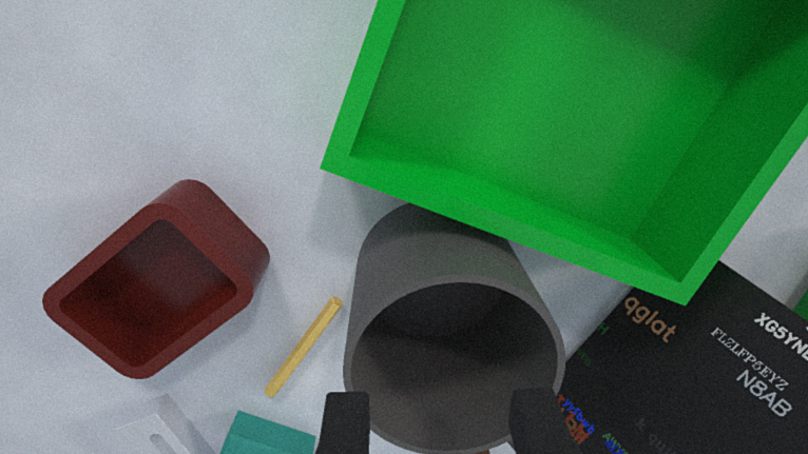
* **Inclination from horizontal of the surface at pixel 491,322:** 89°
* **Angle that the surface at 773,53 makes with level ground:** 90°
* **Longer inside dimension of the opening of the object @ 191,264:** 6 centimetres
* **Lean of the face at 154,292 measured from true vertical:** 90°
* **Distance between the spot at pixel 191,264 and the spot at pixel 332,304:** 7 centimetres
